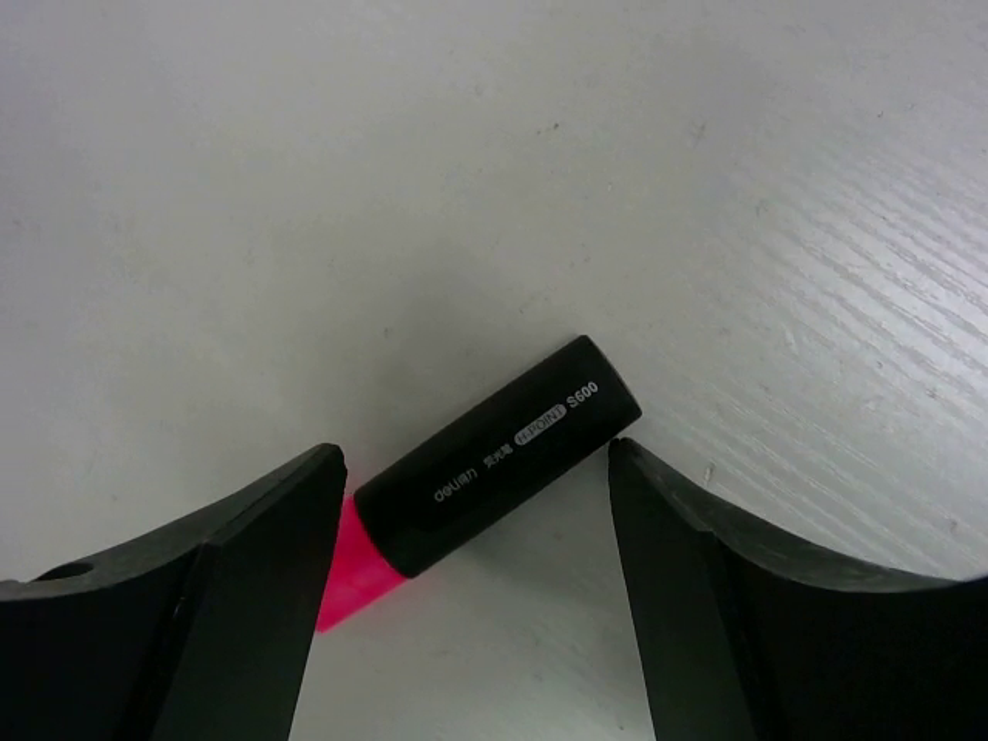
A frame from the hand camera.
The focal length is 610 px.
Q: lateral offset of the highlighter from the end effector's fingertips. Reply in plain English.
Probably 0.3 cm to the right.

Tell me how far the end effector's fingertips are from the pink cap. Reply in plain English.
About 4.4 cm straight-line.

